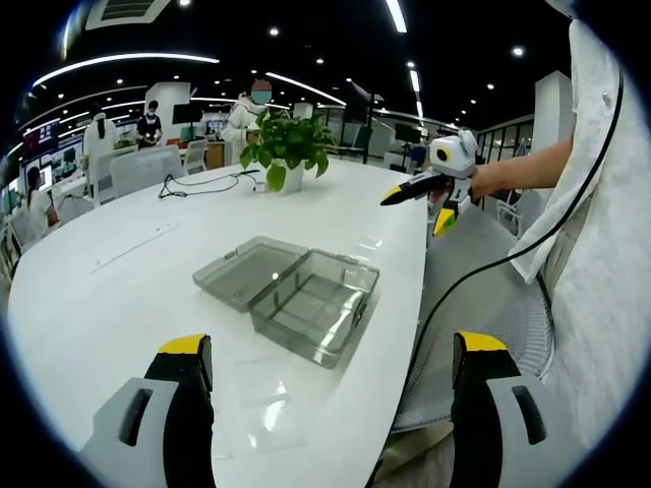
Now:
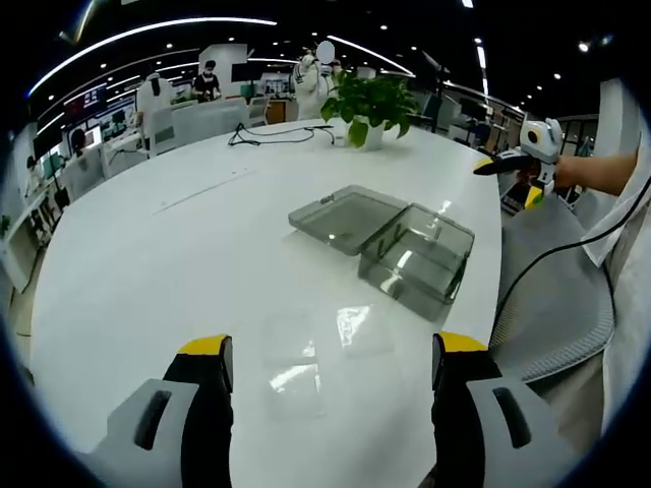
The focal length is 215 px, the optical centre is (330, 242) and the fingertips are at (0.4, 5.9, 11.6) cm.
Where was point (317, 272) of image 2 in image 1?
[218, 330]
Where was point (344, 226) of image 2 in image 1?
[243, 281]
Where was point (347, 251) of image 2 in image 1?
[239, 309]
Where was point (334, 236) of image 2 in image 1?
[230, 294]
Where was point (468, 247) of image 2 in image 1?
[371, 286]
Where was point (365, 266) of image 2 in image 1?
[259, 322]
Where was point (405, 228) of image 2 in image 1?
[309, 274]
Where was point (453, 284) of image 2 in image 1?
[349, 329]
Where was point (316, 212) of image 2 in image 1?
[220, 270]
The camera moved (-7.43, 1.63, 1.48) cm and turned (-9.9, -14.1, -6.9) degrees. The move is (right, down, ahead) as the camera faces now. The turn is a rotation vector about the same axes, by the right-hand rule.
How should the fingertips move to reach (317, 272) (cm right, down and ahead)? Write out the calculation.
In image 1: (218, 330)
Lens distortion: too large to triangulate
Depth by eye ≈ 25.8 cm
Right of the camera = (x - centre x) · depth / focal length = (317 - 330) · 25.8 / 215 = -1.6 cm
Down from the camera = (y - centre y) · depth / focal length = (272 - 242) · 25.8 / 215 = 3.6 cm
Offset = (right, down, depth) - fingertips = (-1.6, 3.6, 25.8) - (0.4, 5.9, 11.6) = (-2.0, -2.3, 14.2) cm
Would closing now pinch that exact spot? no
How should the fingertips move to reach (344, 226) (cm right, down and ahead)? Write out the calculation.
In image 1: (243, 281)
Lens distortion: too large to triangulate
Depth by eye ≈ 29.4 cm
Right of the camera = (x - centre x) · depth / focal length = (344 - 330) · 29.4 / 215 = 1.9 cm
Down from the camera = (y - centre y) · depth / focal length = (226 - 242) · 29.4 / 215 = -2.2 cm
Offset = (right, down, depth) - fingertips = (1.9, -2.2, 29.4) - (0.4, 5.9, 11.6) = (1.5, -8.1, 17.8) cm
Would closing now pinch that exact spot? no
